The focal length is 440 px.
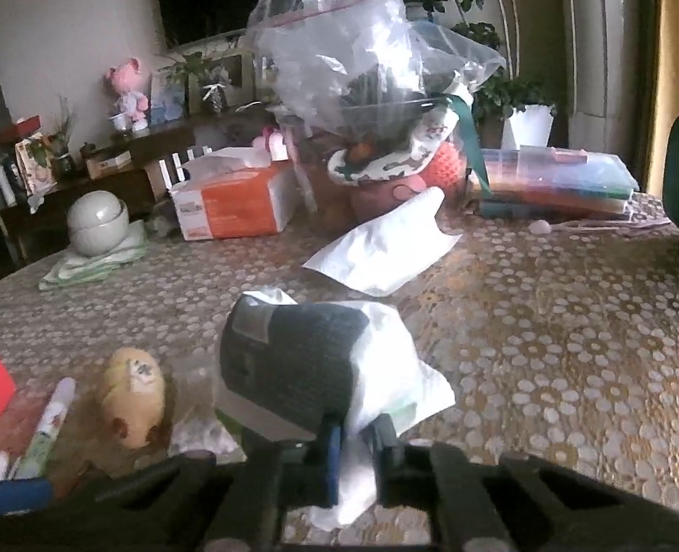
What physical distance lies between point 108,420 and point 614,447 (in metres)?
0.30

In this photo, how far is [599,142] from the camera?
1.36 meters

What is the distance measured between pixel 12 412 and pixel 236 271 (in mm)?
267

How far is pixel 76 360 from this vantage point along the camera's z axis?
356 mm

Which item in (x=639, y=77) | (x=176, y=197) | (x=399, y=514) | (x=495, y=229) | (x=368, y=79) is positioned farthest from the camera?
(x=639, y=77)

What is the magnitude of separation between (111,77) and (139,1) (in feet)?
1.31

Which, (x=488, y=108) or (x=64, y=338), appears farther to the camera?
(x=488, y=108)

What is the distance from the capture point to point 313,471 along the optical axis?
0.09m

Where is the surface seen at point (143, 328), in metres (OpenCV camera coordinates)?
(-0.184, 0.046, 0.382)

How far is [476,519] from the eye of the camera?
59mm

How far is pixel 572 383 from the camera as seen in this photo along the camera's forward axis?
0.25 meters

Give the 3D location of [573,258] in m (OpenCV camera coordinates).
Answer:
(0.219, -0.020, 0.376)

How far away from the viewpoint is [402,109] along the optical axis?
1.301ft

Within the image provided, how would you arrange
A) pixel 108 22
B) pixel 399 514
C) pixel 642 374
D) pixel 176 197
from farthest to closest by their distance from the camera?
pixel 108 22 > pixel 176 197 > pixel 642 374 > pixel 399 514

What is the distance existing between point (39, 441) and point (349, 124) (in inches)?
15.22

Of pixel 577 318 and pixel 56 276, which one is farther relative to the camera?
pixel 56 276

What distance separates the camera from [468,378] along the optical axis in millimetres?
269

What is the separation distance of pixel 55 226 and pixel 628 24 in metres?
2.68

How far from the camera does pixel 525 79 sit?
1.47m

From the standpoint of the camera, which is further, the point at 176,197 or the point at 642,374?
the point at 176,197

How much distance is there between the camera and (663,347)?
0.26 m

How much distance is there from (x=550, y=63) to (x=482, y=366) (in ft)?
5.30

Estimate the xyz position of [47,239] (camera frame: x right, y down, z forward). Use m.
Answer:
(-1.673, -0.250, 2.126)
